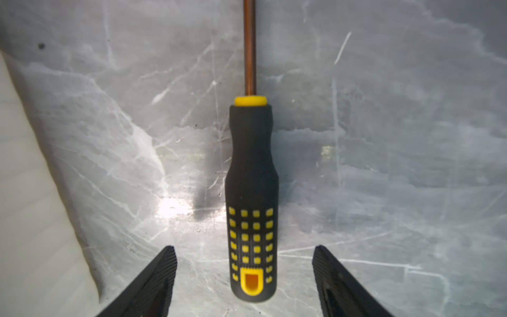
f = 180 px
the screwdriver at pixel column 252, row 191 alignment move from the tool axis = 0.0 cm right; 4.3 cm up.
camera-to-screwdriver at pixel column 252, row 191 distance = 7.3 cm.
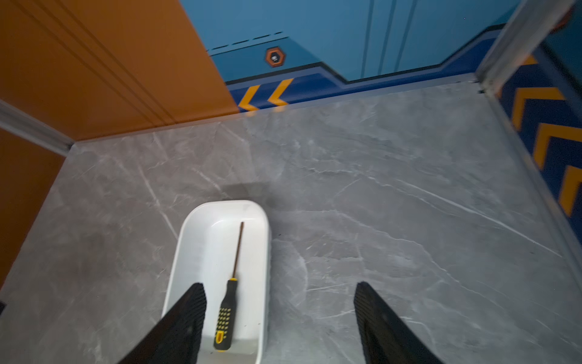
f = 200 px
the screwdriver at pixel column 227, row 310 alignment move from the tool axis = 9.9 cm left; 24.2 cm down.
camera-to-screwdriver at pixel column 227, row 310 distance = 33.6 cm.
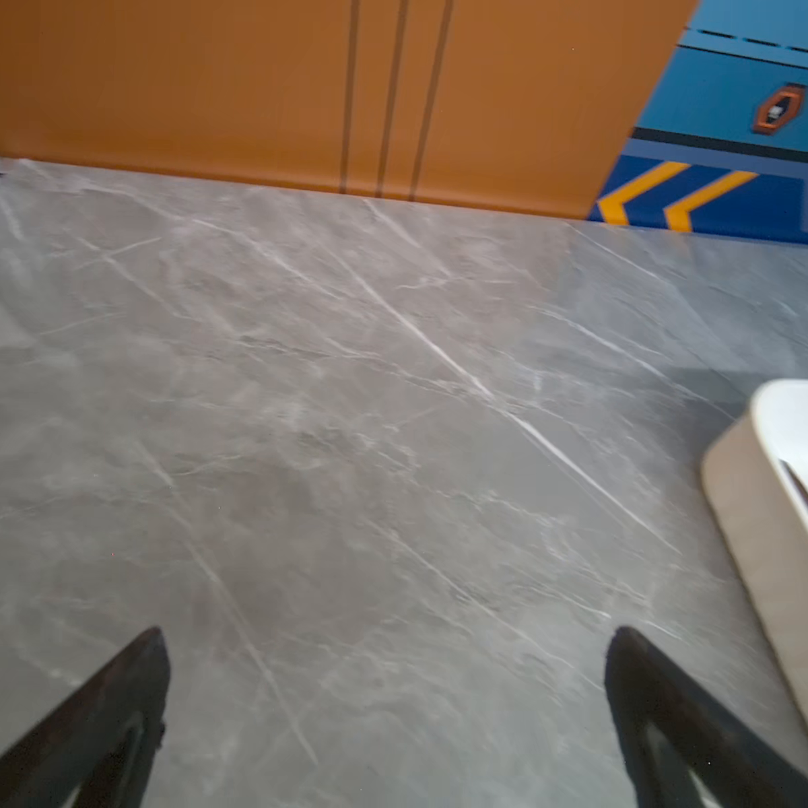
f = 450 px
camera-to-bin at pixel column 774, row 560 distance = 25.0 cm.
